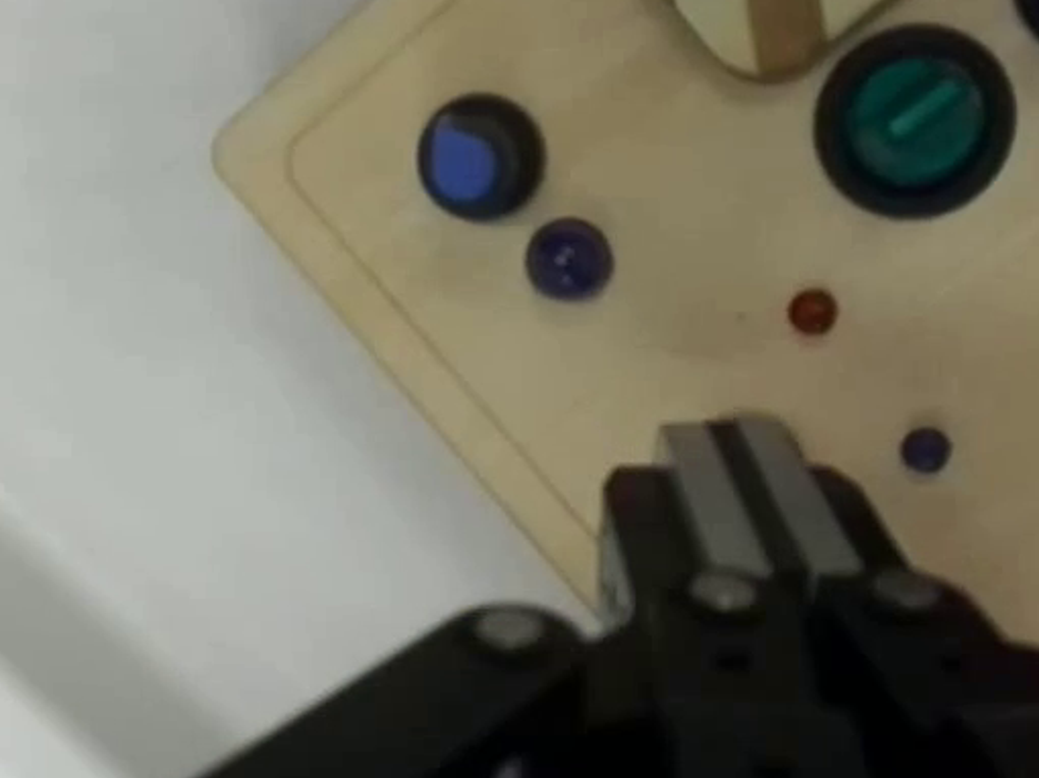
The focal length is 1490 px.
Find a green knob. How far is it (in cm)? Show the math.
Location: (915, 108)
Endpoints: (846, 123), (987, 123)
Size in the image = 987 - 846 = 141 px
Actual size ~ 1.5 cm
Distance = focal length * actual size / size in the image = 1490 * 1.5 / 141 = 15.9 cm
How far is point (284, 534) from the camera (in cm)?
23.1
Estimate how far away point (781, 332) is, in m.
0.177
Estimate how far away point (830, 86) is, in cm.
17.0
